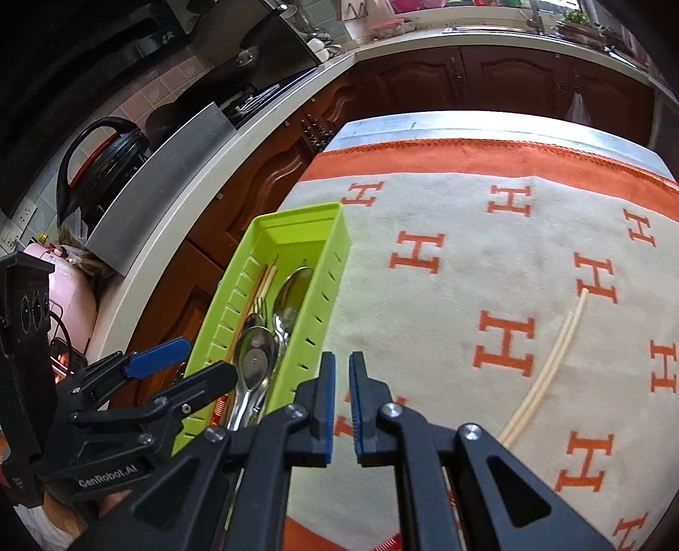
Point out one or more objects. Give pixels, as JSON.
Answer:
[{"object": "black kettle", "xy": [101, 161]}]

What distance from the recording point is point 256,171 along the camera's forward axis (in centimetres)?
44.6

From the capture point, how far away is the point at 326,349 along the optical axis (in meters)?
0.216

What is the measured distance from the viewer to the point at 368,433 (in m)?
0.072

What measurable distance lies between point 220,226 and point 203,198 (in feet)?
0.225

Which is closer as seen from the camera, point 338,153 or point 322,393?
point 322,393

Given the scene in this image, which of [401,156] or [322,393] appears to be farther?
[401,156]

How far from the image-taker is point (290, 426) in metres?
0.072

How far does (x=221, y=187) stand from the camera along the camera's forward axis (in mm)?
386

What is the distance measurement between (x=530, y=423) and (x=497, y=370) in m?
0.047

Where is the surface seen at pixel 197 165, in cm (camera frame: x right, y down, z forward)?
(-25.7, -22.6, 37.3)

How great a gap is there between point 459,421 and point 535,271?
0.134 m

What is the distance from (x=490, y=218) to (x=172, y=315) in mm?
452

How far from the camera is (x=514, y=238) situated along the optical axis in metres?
0.192

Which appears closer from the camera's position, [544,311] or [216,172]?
[544,311]

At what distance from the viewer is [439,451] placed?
6.3 centimetres

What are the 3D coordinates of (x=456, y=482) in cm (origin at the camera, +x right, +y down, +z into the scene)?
(3.5, 5.7, 5.6)

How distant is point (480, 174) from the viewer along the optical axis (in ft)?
0.797
